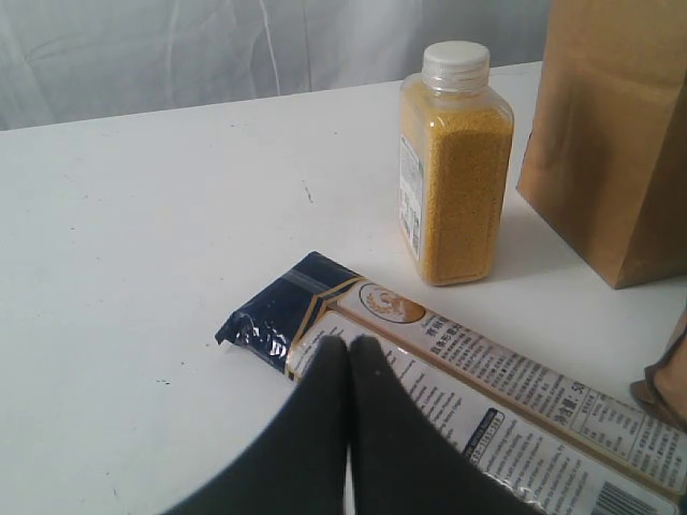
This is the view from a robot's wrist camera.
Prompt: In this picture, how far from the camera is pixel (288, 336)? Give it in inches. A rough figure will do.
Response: 12 inches

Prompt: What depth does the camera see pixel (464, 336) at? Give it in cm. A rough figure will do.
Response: 30 centimeters

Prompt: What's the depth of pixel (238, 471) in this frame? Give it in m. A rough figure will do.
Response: 0.07 meters

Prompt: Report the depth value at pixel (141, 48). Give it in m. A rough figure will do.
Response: 0.71 meters

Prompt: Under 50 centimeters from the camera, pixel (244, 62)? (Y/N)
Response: N

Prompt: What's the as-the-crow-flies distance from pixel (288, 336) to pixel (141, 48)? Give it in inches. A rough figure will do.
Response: 22 inches

